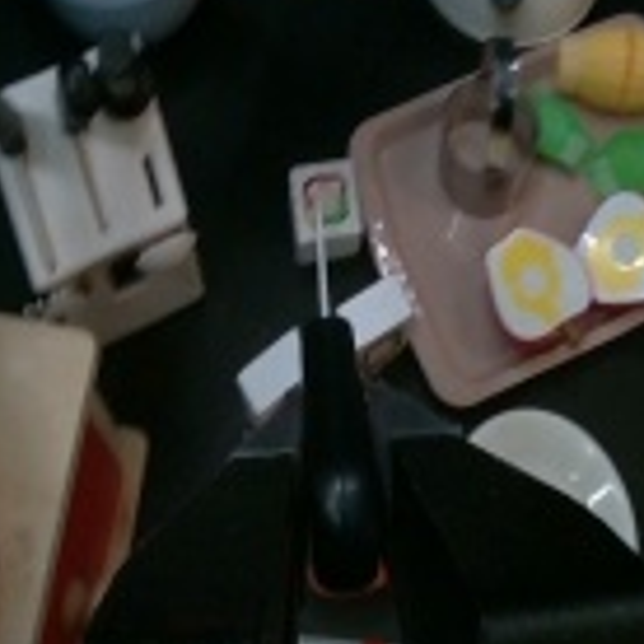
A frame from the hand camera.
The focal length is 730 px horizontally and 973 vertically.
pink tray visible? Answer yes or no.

yes

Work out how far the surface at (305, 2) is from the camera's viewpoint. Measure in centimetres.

~48.0 cm

